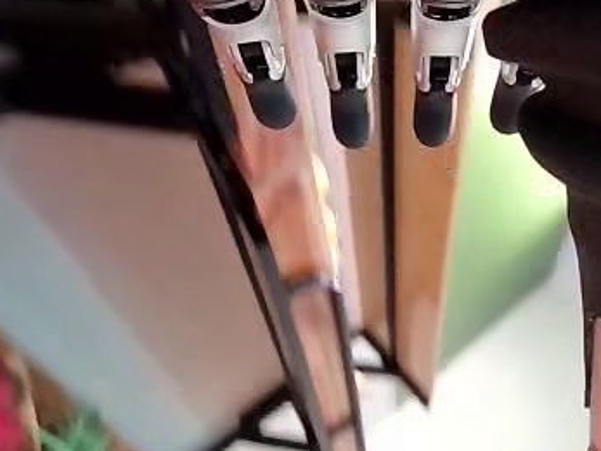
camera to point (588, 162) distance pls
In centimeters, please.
5.9 cm.
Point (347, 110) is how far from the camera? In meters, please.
0.195 m.
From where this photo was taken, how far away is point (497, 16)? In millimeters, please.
65 mm.
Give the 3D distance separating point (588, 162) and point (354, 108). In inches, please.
5.5 in.
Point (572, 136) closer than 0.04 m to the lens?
No.
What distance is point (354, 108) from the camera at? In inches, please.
7.7 in.
